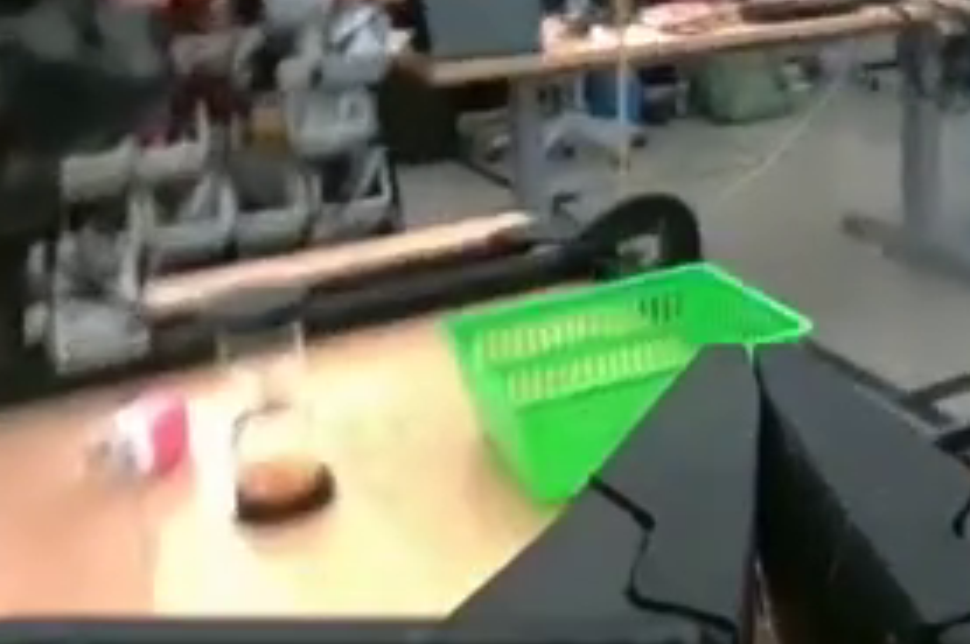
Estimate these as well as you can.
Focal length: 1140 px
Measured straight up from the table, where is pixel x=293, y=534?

Roughly 0.0 inches.

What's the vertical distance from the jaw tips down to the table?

Roughly 8.7 inches.

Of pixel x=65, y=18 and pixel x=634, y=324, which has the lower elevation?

Pixel x=634, y=324.

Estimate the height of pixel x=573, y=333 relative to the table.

Roughly 1.3 inches.

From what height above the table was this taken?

Roughly 10.7 inches.

